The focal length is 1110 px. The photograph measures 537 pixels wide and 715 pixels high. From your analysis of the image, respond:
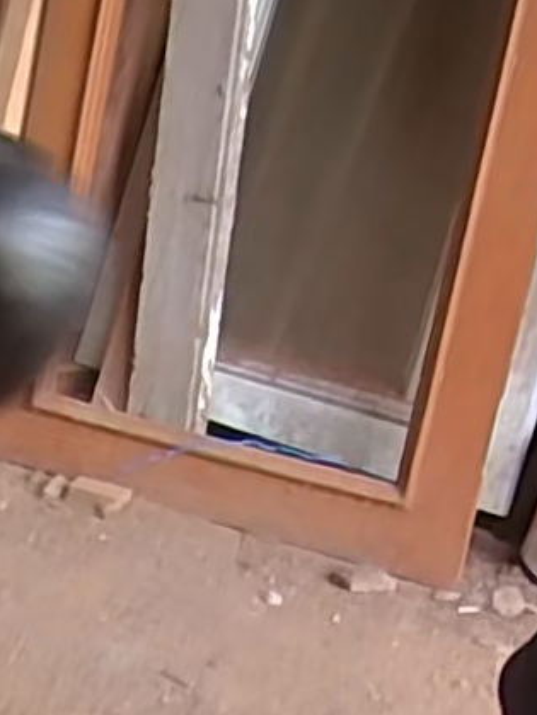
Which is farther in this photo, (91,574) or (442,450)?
(442,450)

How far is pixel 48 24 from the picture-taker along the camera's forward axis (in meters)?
1.65

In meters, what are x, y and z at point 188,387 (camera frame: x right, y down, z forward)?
(-0.123, 0.046, 1.694)

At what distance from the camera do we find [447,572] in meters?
1.51

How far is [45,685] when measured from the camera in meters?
1.06

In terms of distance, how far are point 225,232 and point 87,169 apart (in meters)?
0.36

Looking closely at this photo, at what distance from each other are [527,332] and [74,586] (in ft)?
2.25

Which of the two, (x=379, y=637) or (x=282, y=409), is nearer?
(x=379, y=637)

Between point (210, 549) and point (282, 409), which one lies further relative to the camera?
point (282, 409)

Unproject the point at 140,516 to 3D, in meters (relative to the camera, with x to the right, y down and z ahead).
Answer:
(-0.170, 0.212, 1.471)

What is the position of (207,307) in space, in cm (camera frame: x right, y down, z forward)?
(-9.1, -7.4, 164.5)

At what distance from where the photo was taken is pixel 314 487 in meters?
1.44

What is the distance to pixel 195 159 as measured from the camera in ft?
5.21

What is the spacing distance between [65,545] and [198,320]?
44.2 centimetres

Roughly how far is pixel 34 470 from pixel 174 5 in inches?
27.88

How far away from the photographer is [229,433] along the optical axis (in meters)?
1.72

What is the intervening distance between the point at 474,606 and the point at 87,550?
0.48 metres

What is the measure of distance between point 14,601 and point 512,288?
75.0 cm

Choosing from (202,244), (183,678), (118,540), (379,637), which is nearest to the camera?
(183,678)

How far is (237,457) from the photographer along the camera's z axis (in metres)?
1.46

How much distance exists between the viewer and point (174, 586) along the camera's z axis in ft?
4.23

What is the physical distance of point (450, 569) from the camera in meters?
1.52

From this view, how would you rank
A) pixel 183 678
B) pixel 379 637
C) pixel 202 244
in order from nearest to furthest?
pixel 183 678 < pixel 379 637 < pixel 202 244
